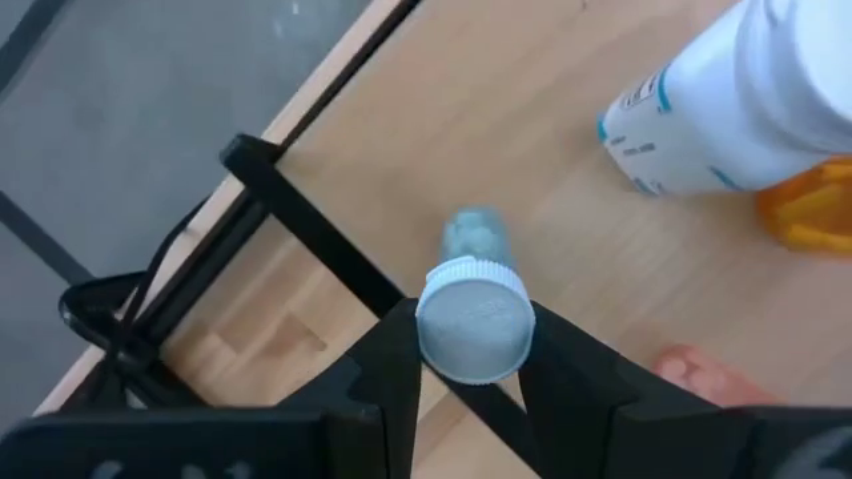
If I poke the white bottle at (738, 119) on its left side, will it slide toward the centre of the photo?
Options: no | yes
no
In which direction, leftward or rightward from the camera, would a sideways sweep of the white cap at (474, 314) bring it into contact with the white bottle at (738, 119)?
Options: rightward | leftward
rightward
